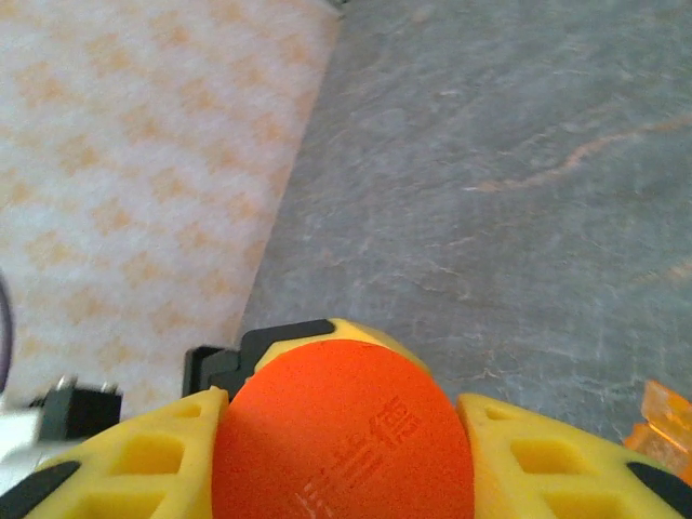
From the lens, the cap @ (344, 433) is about 0.07 metres away.
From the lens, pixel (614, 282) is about 0.28 metres away.
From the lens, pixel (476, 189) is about 0.39 metres away.
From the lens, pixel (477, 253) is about 0.38 metres away.
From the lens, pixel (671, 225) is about 0.27 metres away.
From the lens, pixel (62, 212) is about 0.59 metres away.
